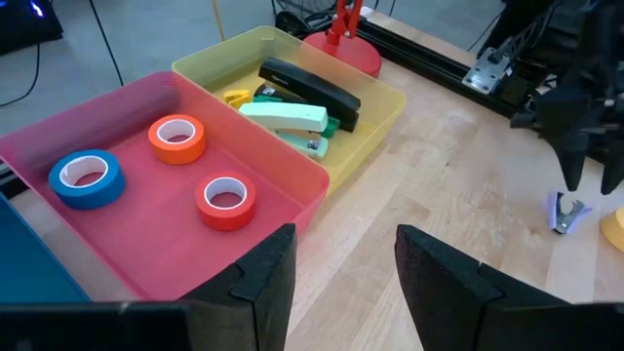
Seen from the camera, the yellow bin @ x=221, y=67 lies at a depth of 45.8 cm.
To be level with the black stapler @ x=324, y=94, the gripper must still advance 34.3 cm.
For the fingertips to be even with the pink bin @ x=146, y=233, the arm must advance 18.0 cm.
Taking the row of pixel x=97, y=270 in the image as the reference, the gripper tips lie above it.
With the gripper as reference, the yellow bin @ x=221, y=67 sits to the left.
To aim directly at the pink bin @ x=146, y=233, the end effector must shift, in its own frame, down.
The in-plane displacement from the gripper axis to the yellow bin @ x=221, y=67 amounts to 14.7 cm left and 5.1 cm up.
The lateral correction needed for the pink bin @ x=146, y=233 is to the left.
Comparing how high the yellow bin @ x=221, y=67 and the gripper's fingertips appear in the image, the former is higher.
